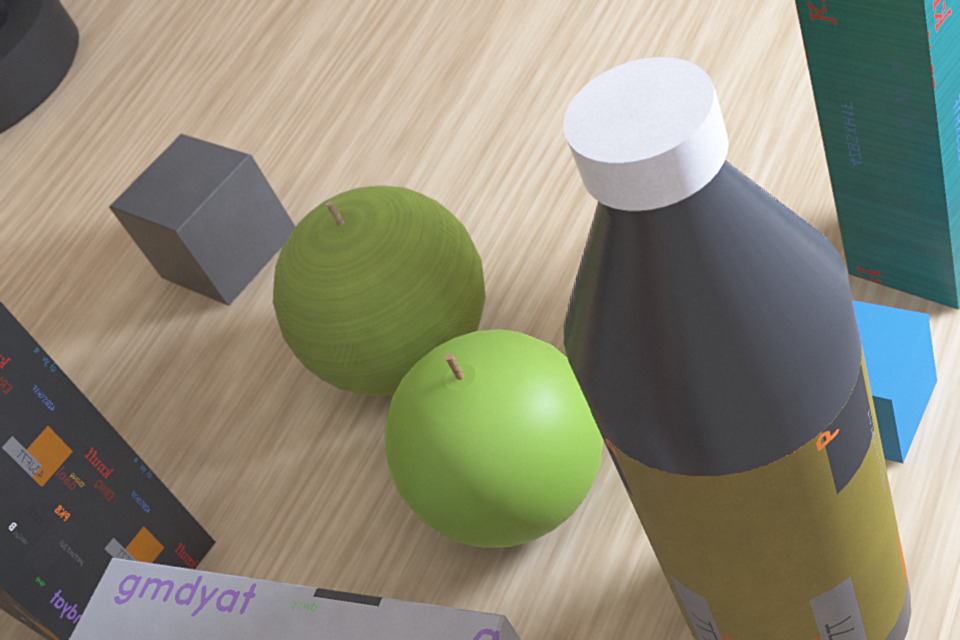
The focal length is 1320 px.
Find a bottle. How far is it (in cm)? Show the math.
Pixel: (727, 374)
Edge pixels: (580, 387), (858, 332)
Span in pixels = √((858 - 580)² + (387 - 332)²) = 283 px
True span ≈ 6.2 cm
Distance = focal length × true span / span in pixels = 1320 × 6.2 / 283 = 28.9 cm
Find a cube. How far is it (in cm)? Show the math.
Pixel: (204, 217)
Edge pixels: (152, 162), (260, 270)
Span in pixels = √((260 - 152)² + (270 - 162)²) = 153 px
True span ≈ 6.6 cm
Distance = focal length × true span / span in pixels = 1320 × 6.6 / 153 = 56.9 cm
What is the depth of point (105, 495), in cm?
44.0
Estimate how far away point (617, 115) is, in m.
0.258
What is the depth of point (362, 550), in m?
0.462
